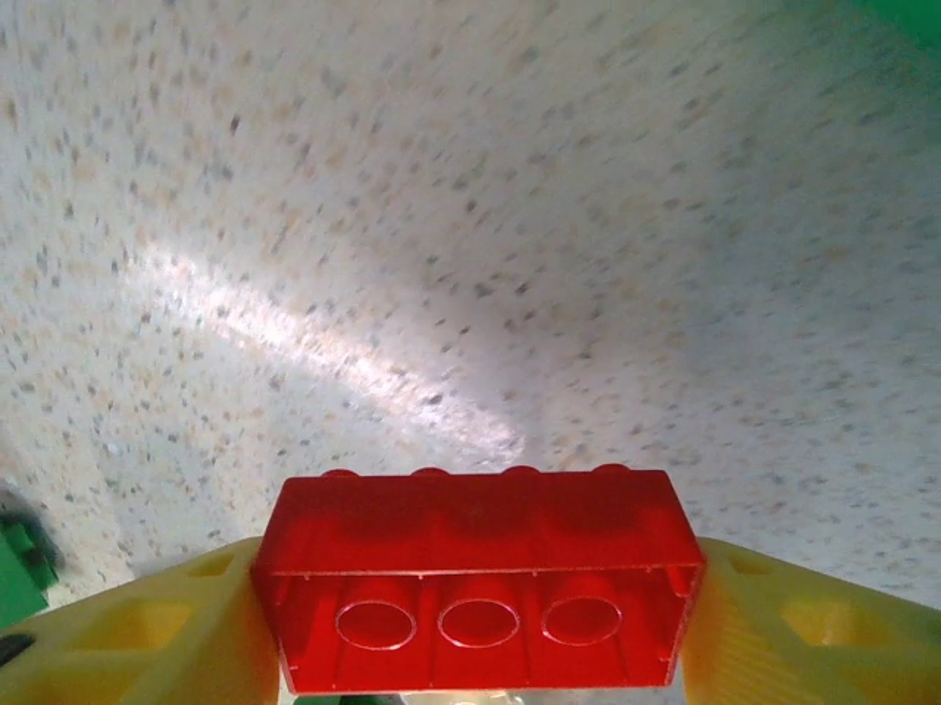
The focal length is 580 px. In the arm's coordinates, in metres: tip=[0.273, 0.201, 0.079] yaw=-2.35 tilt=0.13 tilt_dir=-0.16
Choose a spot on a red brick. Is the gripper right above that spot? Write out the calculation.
Red brick: at (478, 544)
Where the gripper would land: (481, 571)
Error right in the picture ≈ -0.001 m
Error up in the picture ≈ 0.011 m
Picture right, in the arm's axes = (cos(yaw), sin(yaw)) = (cos(-2.35), sin(-2.35)) = (-0.703, -0.711)
Picture up, in the arm's axes = (-sin(yaw), cos(yaw)) = (0.711, -0.703)
Move = error right × picture right + error up × picture up = -0.001 × (-0.703, -0.711) + 0.011 × (0.711, -0.703) = (0.009, -0.007) m
Target = tip + move = (0.273, 0.201) + (0.009, -0.007) = (0.282, 0.194) m
Distance to move = √(0.009² + (-0.007)²) = 0.011 m
Lined up (within 0.02 m)? 0.011 < 0.02, so yes
